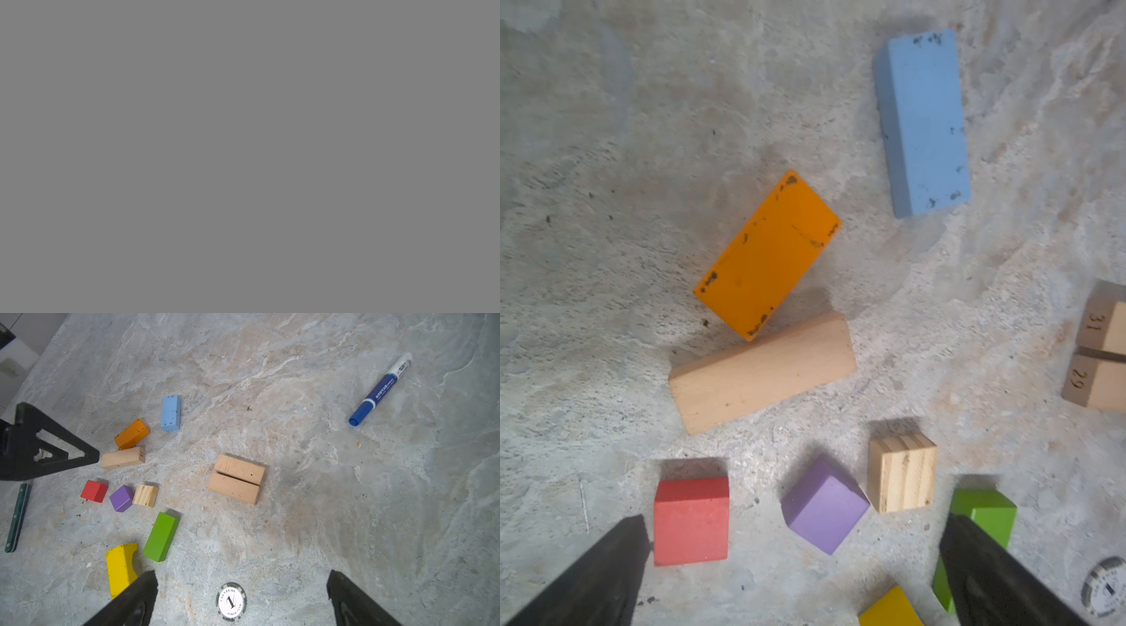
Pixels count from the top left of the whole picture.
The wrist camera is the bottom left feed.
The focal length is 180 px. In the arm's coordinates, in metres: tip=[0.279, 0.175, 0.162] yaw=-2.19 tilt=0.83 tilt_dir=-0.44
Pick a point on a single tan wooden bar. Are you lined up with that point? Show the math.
Single tan wooden bar: at (123, 458)
Spot straight below the gripper: (260, 562)
Error right in the picture: about -0.229 m
Error up in the picture: about 0.157 m
Picture right, in the arm's axes = (cos(yaw), sin(yaw)) = (cos(-2.19), sin(-2.19)) = (-0.580, -0.814)
Picture up, in the arm's axes = (-sin(yaw), cos(yaw)) = (0.814, -0.580)
Move = error right * picture right + error up * picture up = -0.229 * (-0.580, -0.814) + 0.157 * (0.814, -0.580) = (0.261, 0.095) m
Target = tip + move = (0.279, 0.175) + (0.261, 0.095) = (0.540, 0.270) m
Length of the move = sqrt(0.261^2 + 0.095^2) = 0.278 m
Lined up (within 0.02 m)? 0.278 >= 0.02, so no
